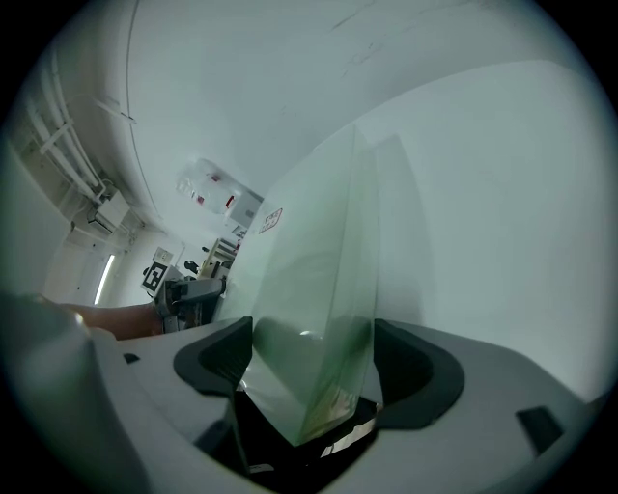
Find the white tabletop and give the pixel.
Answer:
(501, 212)

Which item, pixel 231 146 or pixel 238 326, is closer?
pixel 238 326

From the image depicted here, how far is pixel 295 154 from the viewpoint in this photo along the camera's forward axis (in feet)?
2.405

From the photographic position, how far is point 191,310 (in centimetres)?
20.4

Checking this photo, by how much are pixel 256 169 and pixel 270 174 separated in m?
0.105

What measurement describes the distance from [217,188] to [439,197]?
123.5 centimetres

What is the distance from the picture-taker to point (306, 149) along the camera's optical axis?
2.267 feet

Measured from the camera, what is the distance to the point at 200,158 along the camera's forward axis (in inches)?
32.75

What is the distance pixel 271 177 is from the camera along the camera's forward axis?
906 mm

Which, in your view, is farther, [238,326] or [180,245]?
[180,245]

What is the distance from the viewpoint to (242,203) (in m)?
1.041

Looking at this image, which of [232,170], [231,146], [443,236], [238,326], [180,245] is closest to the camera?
[238,326]

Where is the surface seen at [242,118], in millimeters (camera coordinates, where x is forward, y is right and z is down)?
(570, -339, -663)

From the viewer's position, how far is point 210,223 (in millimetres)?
1750

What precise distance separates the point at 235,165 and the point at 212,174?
23.5cm

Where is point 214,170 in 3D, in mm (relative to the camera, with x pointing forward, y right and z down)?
(914, -705, -572)

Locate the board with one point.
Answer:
(318,338)

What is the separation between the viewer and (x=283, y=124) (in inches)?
23.18

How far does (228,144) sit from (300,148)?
0.465 metres
